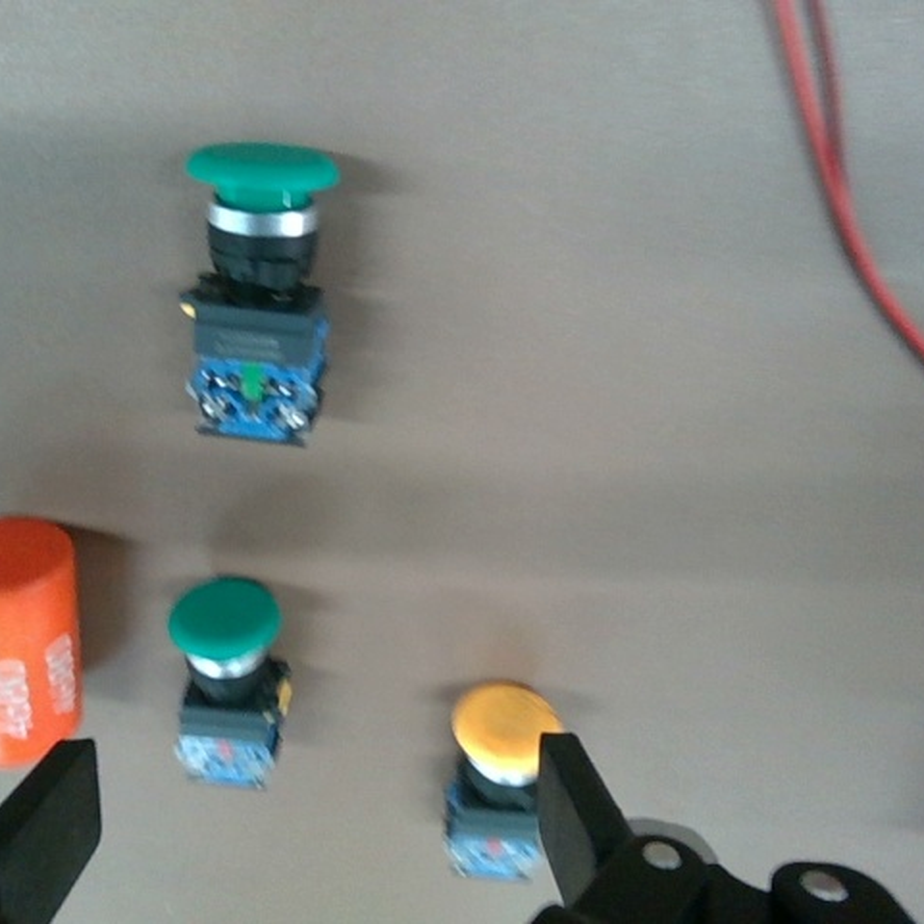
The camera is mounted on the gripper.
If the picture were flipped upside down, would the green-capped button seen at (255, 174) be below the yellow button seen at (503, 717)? Yes
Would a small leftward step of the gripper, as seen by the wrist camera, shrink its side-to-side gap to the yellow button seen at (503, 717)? No
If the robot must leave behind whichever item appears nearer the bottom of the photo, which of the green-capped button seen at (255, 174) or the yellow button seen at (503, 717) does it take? The green-capped button
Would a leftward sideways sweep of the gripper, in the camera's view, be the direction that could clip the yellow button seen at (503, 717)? No
